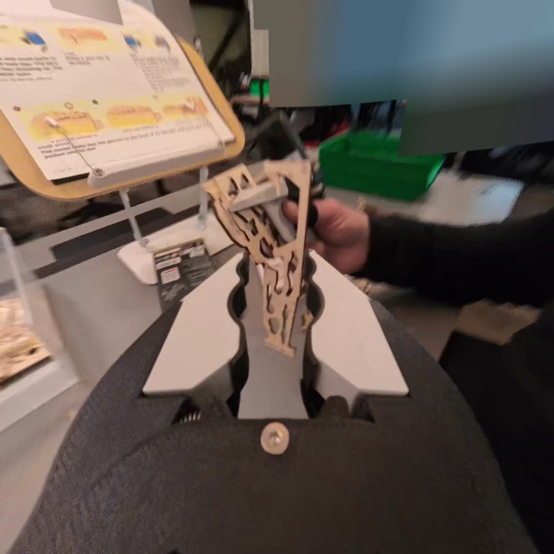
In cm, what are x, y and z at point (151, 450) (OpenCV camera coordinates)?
(-2.6, 3.5, 4.7)

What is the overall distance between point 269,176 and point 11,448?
14.19 inches

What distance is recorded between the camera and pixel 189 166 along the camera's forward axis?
38.3 cm

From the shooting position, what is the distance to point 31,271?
44.0cm

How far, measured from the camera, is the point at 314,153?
95.1 cm

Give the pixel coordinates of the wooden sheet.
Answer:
[287,239]

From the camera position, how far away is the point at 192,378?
65 mm

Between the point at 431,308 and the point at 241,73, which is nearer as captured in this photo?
the point at 431,308

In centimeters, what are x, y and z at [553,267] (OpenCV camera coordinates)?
(31.3, -1.1, 26.3)

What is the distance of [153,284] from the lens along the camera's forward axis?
1.311 ft

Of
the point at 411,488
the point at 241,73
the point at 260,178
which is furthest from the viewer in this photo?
the point at 241,73

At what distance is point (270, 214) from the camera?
0.703 feet

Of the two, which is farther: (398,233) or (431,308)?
(431,308)

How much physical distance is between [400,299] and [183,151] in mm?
404

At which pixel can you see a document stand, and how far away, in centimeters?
[120,99], 34.9 centimeters

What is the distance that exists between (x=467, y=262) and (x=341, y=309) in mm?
305

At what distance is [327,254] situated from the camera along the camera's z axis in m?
0.283

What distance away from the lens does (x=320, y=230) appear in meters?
0.262

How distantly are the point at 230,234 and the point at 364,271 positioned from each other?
19.6 cm

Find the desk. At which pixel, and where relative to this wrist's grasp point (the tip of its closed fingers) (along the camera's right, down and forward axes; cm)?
(99, 299), offset (-28.9, 5.3, 22.6)
